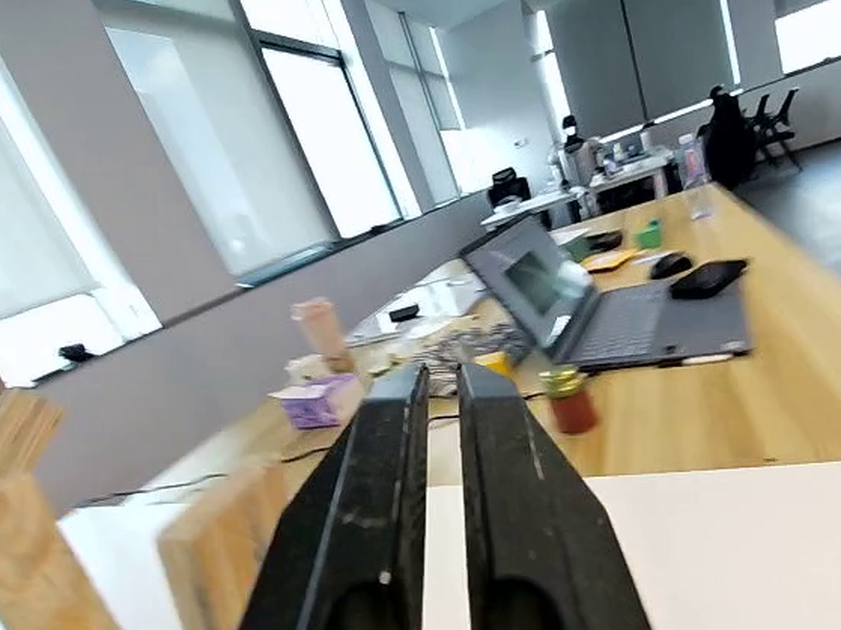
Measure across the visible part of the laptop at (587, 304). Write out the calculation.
Real span ≈ 39.0 cm
Endpoints: (473, 270), (748, 352)
Span in the image = sqrt((748 - 473)^2 + (352 - 270)^2) = 287 px
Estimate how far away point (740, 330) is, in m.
0.620
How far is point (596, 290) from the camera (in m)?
0.987
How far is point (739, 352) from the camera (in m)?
0.577
